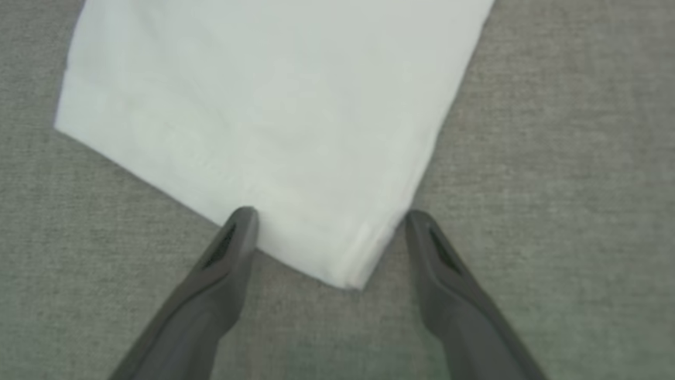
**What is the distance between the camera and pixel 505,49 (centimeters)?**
Maybe 11.3cm.

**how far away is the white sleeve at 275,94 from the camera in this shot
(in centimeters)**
Looks like 11.6cm.

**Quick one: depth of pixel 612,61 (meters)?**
Maybe 0.107m.

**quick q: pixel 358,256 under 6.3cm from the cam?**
no

